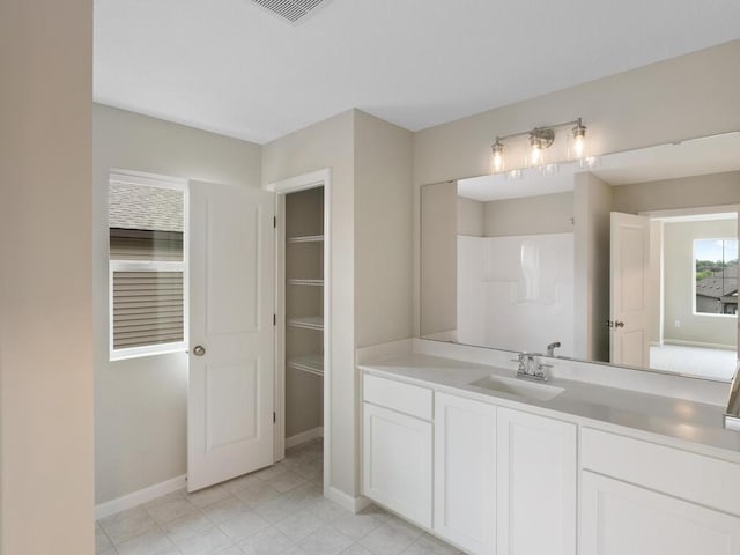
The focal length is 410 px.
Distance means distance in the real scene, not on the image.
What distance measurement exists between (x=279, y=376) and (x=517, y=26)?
268 centimetres

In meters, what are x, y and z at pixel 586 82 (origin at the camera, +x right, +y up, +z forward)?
(1.13, 1.02, 2.16)

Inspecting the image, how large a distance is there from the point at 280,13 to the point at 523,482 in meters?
2.21

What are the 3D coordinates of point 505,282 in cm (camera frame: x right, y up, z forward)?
(84, -3, 256)

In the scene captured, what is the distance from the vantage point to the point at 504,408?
192cm

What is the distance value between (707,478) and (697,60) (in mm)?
1747

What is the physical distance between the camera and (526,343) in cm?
242

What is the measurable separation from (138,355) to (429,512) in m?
2.03

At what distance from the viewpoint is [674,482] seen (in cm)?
147

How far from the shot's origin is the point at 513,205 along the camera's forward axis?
8.12ft

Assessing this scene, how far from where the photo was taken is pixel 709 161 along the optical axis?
186 centimetres

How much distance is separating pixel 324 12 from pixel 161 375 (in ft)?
7.87

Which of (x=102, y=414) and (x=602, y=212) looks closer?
(x=602, y=212)

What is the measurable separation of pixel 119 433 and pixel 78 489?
6.54ft

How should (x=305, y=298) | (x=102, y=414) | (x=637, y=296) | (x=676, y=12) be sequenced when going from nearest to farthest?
(x=676, y=12)
(x=637, y=296)
(x=102, y=414)
(x=305, y=298)

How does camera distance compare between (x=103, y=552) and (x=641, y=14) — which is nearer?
(x=641, y=14)

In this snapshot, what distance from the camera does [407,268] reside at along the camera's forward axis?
2.92 m

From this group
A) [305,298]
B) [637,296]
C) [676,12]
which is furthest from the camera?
[305,298]

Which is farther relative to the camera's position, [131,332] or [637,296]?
[131,332]

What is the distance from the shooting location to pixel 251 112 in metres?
2.64

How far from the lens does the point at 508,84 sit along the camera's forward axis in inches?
87.4

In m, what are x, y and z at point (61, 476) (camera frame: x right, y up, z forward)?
(-0.67, -0.43, 0.90)

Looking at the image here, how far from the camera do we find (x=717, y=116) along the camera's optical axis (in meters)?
1.82
